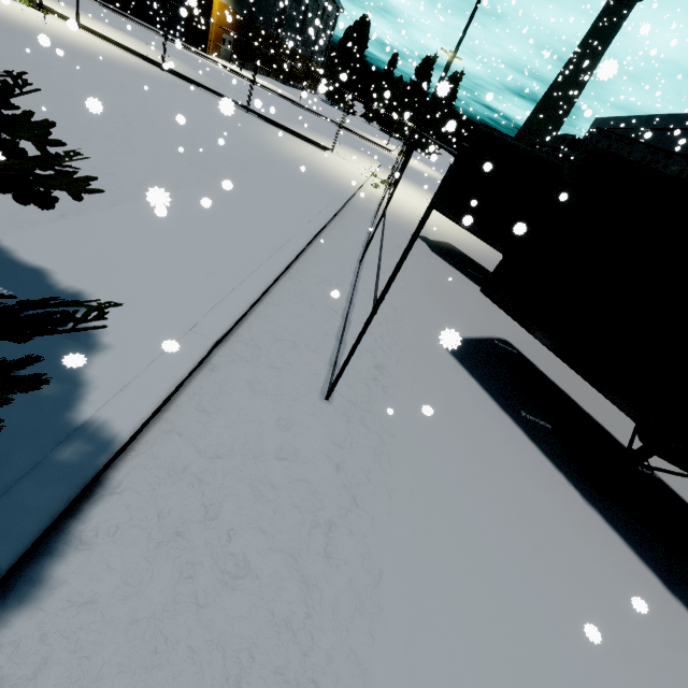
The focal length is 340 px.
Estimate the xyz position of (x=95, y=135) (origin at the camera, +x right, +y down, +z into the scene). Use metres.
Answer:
(-5.87, -4.90, 8.11)

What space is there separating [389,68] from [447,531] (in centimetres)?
7674

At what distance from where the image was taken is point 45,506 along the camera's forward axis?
2.31 m

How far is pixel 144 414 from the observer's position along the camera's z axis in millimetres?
3107

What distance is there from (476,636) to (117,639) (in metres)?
2.86

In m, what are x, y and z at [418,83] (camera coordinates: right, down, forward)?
(13.02, -45.45, 59.97)

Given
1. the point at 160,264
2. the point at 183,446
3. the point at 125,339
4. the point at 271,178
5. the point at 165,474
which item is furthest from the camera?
the point at 271,178

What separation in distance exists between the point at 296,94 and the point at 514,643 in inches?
2397

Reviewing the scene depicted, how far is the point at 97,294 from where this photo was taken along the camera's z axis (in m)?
4.04

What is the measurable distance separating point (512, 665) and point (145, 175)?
32.2 ft

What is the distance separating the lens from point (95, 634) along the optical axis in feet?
6.85

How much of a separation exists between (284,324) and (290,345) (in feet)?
1.65

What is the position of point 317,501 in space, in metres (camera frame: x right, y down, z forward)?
(-0.25, 1.51, 3.31)

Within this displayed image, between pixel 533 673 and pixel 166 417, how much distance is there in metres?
4.06

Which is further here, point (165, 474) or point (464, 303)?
point (464, 303)

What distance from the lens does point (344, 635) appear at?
103 inches

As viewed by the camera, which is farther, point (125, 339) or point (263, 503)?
point (125, 339)

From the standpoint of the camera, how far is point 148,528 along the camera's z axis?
2.62m

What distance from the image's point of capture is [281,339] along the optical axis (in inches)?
197

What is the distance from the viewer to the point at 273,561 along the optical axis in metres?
2.76

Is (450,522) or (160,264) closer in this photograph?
(450,522)

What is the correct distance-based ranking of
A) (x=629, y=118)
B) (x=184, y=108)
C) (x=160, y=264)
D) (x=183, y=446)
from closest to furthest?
(x=183, y=446)
(x=160, y=264)
(x=184, y=108)
(x=629, y=118)

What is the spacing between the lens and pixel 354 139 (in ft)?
111
